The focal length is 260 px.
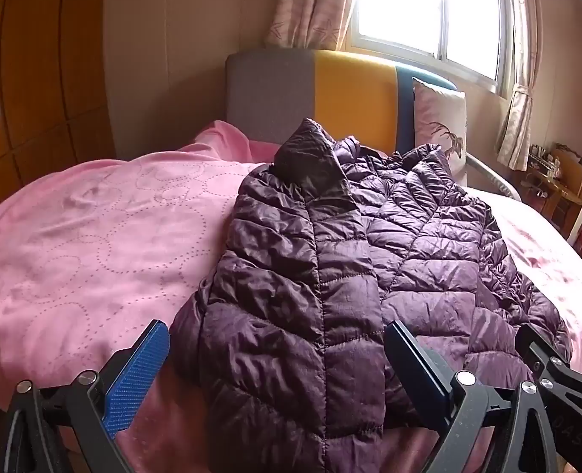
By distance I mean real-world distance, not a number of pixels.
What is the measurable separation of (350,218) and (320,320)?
13.4cm

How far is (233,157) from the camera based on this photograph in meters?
0.958

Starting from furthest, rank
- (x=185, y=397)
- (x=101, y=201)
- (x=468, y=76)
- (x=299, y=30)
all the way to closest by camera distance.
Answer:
(x=468, y=76) > (x=299, y=30) > (x=101, y=201) > (x=185, y=397)

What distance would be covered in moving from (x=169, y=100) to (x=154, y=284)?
52.05 inches

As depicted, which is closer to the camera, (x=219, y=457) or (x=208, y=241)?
(x=219, y=457)

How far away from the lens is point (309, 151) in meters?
0.346

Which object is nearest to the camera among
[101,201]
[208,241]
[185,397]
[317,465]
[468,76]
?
[317,465]

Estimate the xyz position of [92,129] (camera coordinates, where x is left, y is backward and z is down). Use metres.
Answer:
(1.070, -1.051, -0.606)

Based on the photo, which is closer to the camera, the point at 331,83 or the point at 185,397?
the point at 185,397

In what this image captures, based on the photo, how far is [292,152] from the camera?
35.8cm

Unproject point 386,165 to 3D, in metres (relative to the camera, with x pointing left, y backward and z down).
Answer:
(-0.193, -0.498, -0.145)

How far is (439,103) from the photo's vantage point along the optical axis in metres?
0.908

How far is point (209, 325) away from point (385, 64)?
1262mm

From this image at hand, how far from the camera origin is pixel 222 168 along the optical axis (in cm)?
47.9

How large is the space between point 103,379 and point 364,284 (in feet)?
0.548

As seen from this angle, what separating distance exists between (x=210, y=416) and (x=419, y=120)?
1217 mm

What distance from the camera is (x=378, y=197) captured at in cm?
37.3

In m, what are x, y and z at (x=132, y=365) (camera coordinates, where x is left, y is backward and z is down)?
(0.055, -0.071, 0.044)

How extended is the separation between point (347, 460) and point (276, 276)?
14.2cm

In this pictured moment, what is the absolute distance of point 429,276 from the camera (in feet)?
0.680

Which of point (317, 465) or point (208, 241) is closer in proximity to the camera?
point (317, 465)

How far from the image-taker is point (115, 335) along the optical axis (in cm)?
18.7

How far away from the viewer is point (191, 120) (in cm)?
123.6
